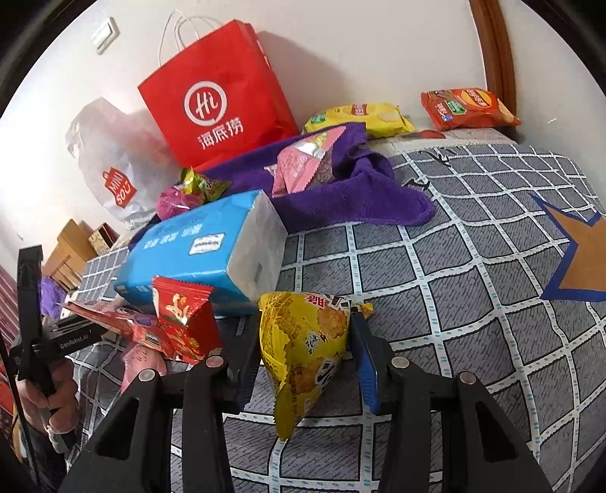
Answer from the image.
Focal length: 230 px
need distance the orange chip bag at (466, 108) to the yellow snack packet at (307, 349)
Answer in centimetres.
45.1 cm
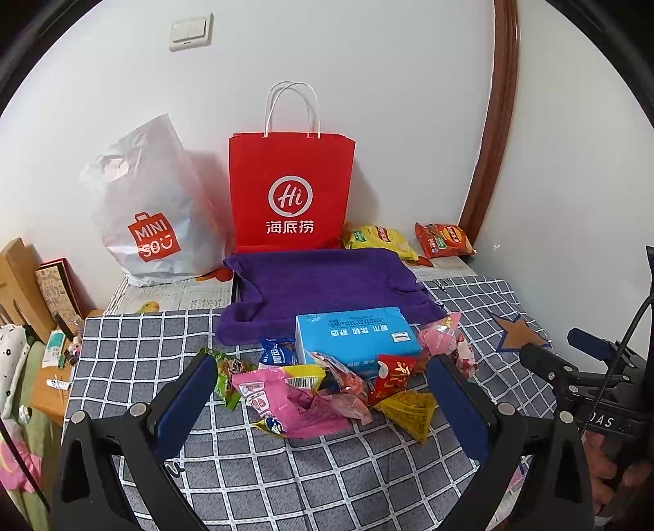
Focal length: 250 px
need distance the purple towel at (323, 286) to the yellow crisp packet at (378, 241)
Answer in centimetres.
20.0 cm
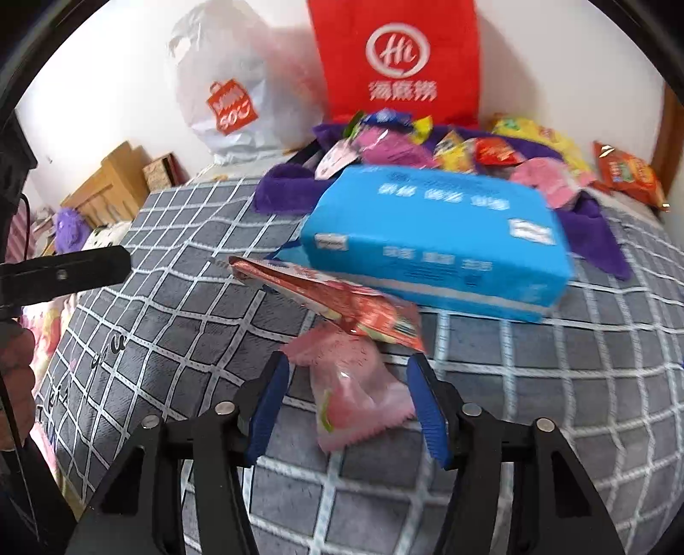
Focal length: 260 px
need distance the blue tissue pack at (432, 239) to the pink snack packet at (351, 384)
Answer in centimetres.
8.0 cm
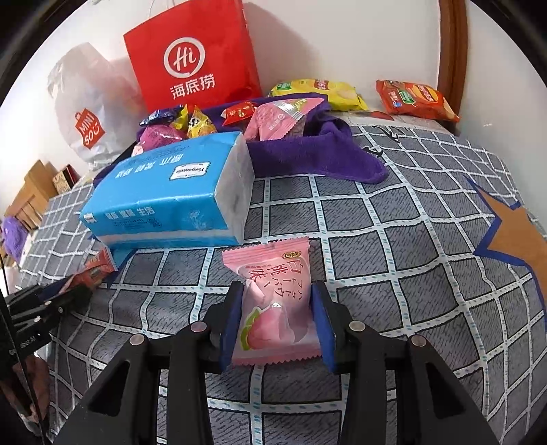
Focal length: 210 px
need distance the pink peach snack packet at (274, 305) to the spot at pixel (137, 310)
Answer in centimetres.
10.7 cm
